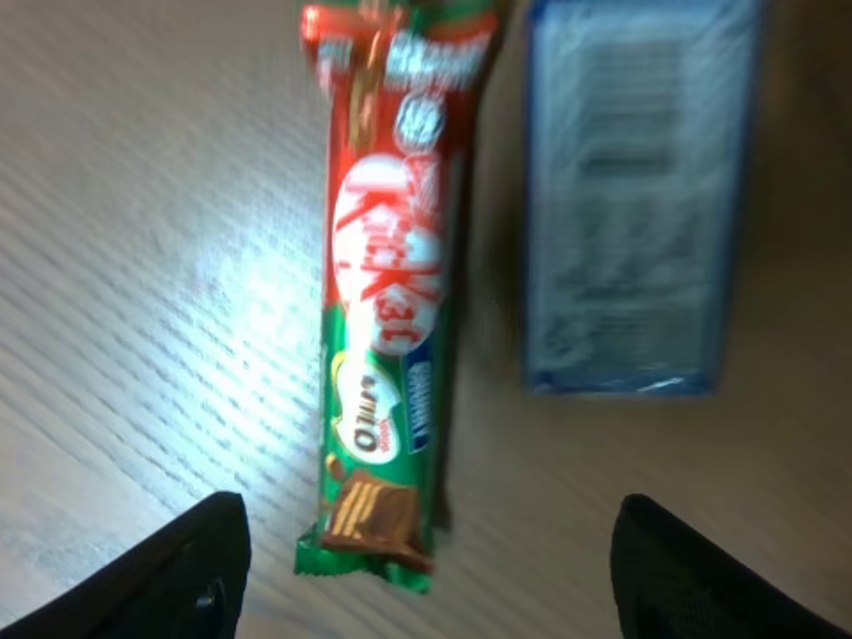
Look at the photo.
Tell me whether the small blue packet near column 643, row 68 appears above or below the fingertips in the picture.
Above.
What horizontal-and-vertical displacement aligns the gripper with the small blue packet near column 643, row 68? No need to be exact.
Right 2 inches, up 3 inches.
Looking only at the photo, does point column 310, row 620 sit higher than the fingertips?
No.
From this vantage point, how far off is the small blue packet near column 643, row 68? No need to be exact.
Around 4 inches.
